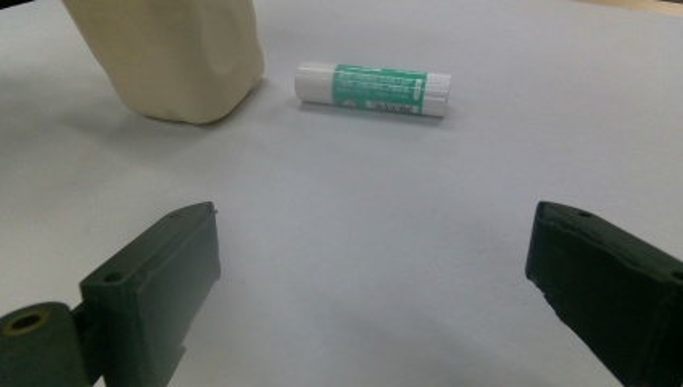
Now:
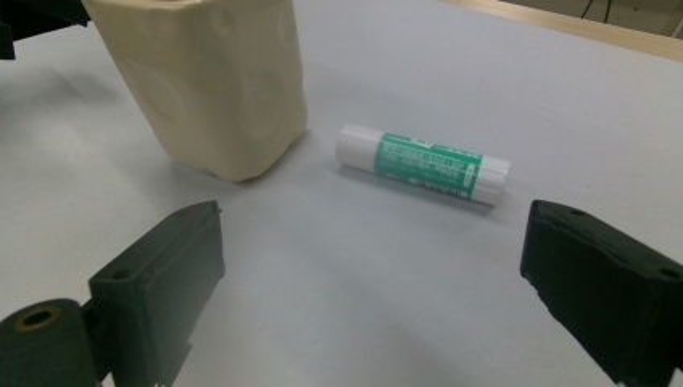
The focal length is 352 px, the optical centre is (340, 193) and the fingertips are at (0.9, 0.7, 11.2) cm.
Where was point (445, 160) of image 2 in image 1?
[395, 80]
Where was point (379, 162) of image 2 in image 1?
[337, 90]
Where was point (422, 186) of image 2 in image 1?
[377, 107]
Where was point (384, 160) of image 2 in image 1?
[341, 87]
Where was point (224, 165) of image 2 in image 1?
[189, 108]
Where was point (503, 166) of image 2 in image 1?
[446, 79]
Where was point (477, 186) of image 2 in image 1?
[425, 97]
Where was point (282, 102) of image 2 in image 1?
[240, 41]
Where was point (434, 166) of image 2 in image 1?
[386, 86]
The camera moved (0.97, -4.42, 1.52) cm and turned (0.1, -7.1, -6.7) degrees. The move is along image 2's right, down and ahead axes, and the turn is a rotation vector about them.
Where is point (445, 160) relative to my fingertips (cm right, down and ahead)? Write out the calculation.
Same point in image 1: (395, 80)
Lens distortion: small
Without the rotation = (395, 80) rotated by (-0.1, 7.1, 6.7) degrees = (454, 87)
Disparity in y = 87 − 160 = -73 px
Pixels from centre = 87 − 193 = -106 px
Depth = (focal length × move down − pixels from centre × move ahead) / disparity = (352 × (-4.42) − (-106) × 1.52) / (-73) = (-1555.84 − (-161.12)) / (-73) = -1394.72 / (-73) = 19.1 cm
Right of the camera = (x − centre x) × depth / focal length = (445 − 340) × 19.1 / 352 = 5.7 cm
Down from the camera = (y − centre y) × depth / focal length = (160 − 193) × 19.1 / 352 = -1.8 cm
From the fingertips = (right, down, depth) − fingertips = (5.7, -1.8, 19.1) − (0.9, 0.7, 11.2) = (4.8, -2.5, 7.9) cm
Between the fingers? no
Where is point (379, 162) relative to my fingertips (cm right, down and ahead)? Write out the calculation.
Same point in image 1: (337, 90)
Lens distortion: small
Without the rotation = (337, 90) rotated by (-0.1, 7.1, 6.7) degrees = (393, 93)
Disparity in y = 93 − 162 = -69 px
Pixels from centre = 93 − 193 = -100 px
Depth = (focal length × move down − pixels from centre × move ahead) / disparity = (352 × (-4.42) − (-100) × 1.52) / (-69) = (-1555.84 − (-152)) / (-69) = -1403.84 / (-69) = 20.3 cm
Right of the camera = (x − centre x) × depth / focal length = (379 − 340) × 20.3 / 352 = 2.2 cm
Down from the camera = (y − centre y) × depth / focal length = (162 − 193) × 20.3 / 352 = -1.8 cm
From the fingertips = (right, down, depth) − fingertips = (2.2, -1.8, 20.3) − (0.9, 0.7, 11.2) = (1.3, -2.5, 9.1) cm
Between the fingers? no
